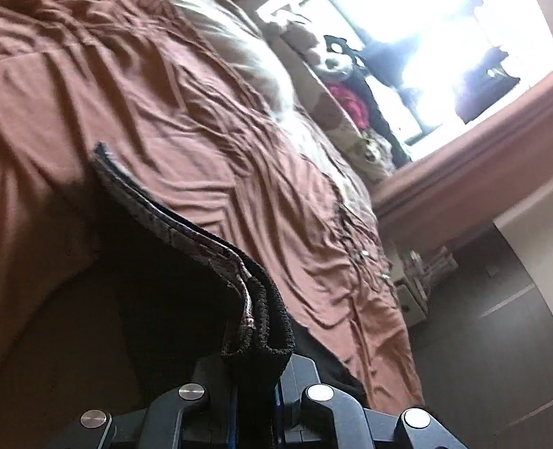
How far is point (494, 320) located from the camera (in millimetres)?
1458

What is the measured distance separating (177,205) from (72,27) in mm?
385

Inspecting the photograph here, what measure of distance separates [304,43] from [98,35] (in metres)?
1.248

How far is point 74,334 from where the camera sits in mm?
191

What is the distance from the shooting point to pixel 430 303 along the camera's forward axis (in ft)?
6.091

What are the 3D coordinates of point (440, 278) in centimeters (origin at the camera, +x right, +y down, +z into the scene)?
(108.1, 33.4, 185.8)

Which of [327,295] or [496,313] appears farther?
[496,313]

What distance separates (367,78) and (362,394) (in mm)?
1997

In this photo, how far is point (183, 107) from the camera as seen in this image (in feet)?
1.787

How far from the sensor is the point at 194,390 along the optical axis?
74mm

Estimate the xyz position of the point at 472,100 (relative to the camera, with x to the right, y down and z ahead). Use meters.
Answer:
(1.342, -0.856, 1.739)

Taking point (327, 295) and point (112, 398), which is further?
point (327, 295)

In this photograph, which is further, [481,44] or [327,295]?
[481,44]

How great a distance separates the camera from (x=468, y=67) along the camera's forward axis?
170.9 cm

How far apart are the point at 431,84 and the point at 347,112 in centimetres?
88.0

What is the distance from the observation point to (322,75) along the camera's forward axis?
1.580 m

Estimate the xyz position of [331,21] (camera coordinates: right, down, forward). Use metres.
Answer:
(0.428, -1.477, 1.940)

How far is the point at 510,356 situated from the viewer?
4.078 feet

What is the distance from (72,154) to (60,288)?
0.164 meters

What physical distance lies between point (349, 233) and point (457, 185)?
3.822 feet

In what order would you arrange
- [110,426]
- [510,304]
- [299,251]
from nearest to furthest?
[110,426], [299,251], [510,304]

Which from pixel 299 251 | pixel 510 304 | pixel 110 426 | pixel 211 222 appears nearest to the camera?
pixel 110 426

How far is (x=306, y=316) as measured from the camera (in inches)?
20.69
